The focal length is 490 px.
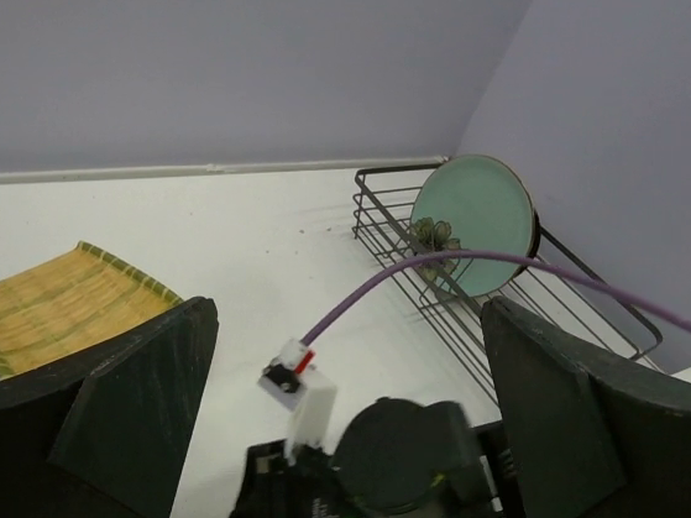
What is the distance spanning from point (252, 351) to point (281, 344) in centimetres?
3.5

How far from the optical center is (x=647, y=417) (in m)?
0.063

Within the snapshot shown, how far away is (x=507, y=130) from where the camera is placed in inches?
38.07

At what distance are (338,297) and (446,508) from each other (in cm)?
40.8

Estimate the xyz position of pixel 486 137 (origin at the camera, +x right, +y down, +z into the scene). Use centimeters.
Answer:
(30.0, -25.8, 101.2)

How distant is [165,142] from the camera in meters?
0.728

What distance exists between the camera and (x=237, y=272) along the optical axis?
62.2 centimetres

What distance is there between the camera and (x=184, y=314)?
0.130 metres

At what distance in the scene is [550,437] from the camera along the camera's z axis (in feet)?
0.319

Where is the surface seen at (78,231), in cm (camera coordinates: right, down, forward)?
(-32.2, -3.3, 59.5)

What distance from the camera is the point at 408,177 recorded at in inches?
37.40

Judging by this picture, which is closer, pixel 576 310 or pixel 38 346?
pixel 38 346

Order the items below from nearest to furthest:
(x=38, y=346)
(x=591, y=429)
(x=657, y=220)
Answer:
1. (x=591, y=429)
2. (x=38, y=346)
3. (x=657, y=220)

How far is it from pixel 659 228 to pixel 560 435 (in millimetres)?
820

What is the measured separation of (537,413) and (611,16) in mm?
893

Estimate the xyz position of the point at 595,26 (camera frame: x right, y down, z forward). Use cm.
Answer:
(42.7, -39.7, 79.5)

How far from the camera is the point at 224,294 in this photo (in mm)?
589

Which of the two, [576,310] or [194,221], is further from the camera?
[576,310]

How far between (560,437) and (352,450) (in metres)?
0.175

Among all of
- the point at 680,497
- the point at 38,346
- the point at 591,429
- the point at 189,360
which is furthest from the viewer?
the point at 38,346

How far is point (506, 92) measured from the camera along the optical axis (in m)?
0.957

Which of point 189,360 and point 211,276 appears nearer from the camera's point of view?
point 189,360

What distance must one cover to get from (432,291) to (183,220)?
364 mm
